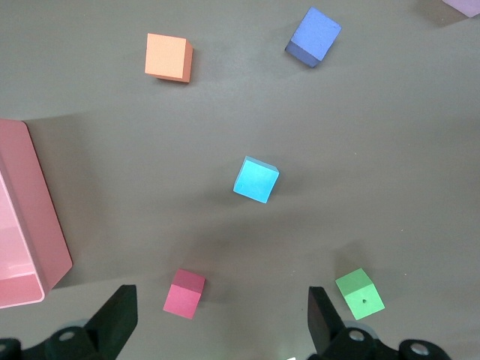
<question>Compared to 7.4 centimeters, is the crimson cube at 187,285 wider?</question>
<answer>no</answer>
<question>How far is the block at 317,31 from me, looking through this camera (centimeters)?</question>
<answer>44.6</answer>
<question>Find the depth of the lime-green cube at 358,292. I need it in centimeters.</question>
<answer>54.4</answer>
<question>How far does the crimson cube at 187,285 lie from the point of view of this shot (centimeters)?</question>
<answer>55.7</answer>
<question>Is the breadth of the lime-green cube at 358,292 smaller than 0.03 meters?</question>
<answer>no</answer>
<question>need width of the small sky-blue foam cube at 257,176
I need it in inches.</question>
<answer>2.4</answer>
